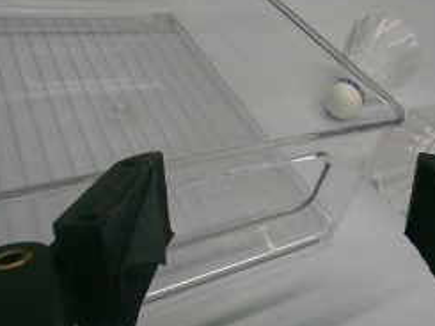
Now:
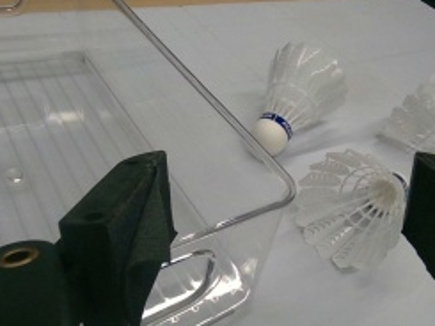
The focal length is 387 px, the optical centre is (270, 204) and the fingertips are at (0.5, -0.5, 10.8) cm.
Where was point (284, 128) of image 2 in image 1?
[360, 93]
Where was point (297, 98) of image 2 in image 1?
[374, 65]
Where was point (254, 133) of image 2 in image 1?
[331, 95]
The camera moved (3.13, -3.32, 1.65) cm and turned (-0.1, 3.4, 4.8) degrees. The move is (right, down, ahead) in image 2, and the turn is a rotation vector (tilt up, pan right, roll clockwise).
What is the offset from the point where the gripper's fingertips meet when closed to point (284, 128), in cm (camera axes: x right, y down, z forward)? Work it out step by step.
Same point in image 1: (360, 93)
Lens distortion: small
Without the rotation = (360, 93) rotated by (0.1, -3.4, -4.8) degrees = (327, 87)
Disparity in x = 327 - 284 = 43 px
Pixels from centre = 327 - 270 = 57 px
Depth = (focal length · move right - pixels from centre · move ahead) / disparity = (387 · 3.13 - 57 · 1.65) / 43 = (1211.31 - 94.05) / 43 = 1117.26 / 43 = 26.0 cm
Right of the camera = (x - centre x) · depth / focal length = (284 - 270) · 26.0 / 387 = 0.9 cm
Down from the camera = (y - centre y) · depth / focal length = (128 - 204) · 26.0 / 387 = -5.1 cm
Offset = (right, down, depth) - fingertips = (0.9, -5.1, 26.0) - (0.5, -0.5, 10.8) = (0.4, -4.6, 15.2) cm
Would closing now pinch that exact spot? no
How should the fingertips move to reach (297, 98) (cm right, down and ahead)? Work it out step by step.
Same point in image 1: (374, 65)
Lens distortion: small
Without the rotation = (374, 65) rotated by (0.1, -3.4, -4.8) degrees = (338, 59)
Disparity in x = 338 - 297 = 41 px
Pixels from centre = 338 - 270 = 68 px
Depth = (focal length · move right - pixels from centre · move ahead) / disparity = (387 · 3.13 - 68 · 1.65) / 41 = (1211.31 - 112.2) / 41 = 1099.11 / 41 = 26.8 cm
Right of the camera = (x - centre x) · depth / focal length = (297 - 270) · 26.8 / 387 = 1.9 cm
Down from the camera = (y - centre y) · depth / focal length = (98 - 204) · 26.8 / 387 = -7.3 cm
Offset = (right, down, depth) - fingertips = (1.9, -7.3, 26.8) - (0.5, -0.5, 10.8) = (1.4, -6.8, 16.0) cm
Would closing now pinch that exact spot? no
